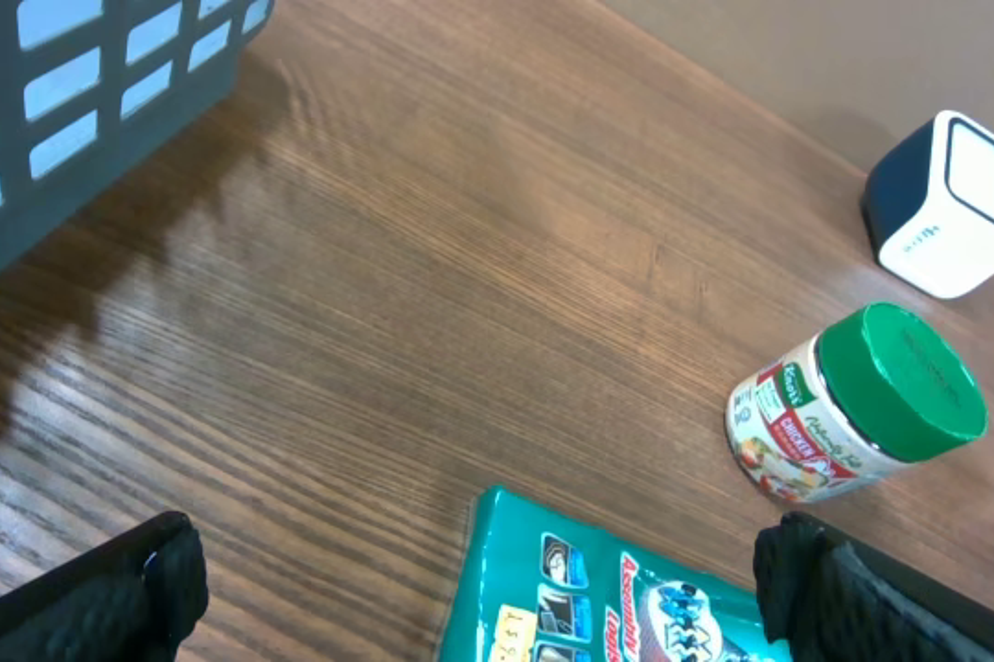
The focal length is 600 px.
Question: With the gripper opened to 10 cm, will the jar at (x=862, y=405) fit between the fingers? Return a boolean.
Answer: true

